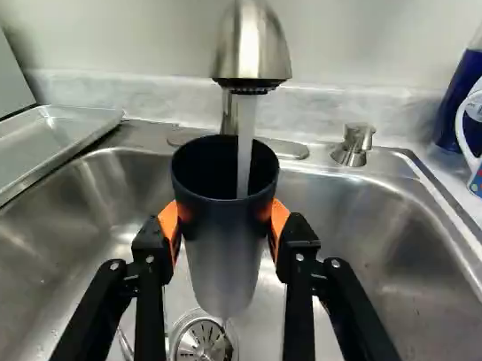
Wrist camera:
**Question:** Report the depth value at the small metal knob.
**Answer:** Approx. 325 millimeters.

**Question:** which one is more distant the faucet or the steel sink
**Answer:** The steel sink.

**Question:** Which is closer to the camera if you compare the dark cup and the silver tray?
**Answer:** The dark cup.

